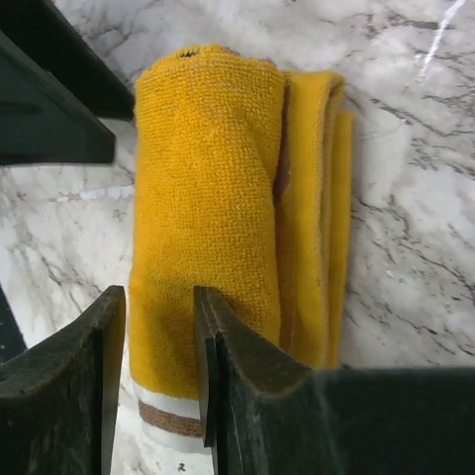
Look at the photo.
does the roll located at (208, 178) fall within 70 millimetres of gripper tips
yes
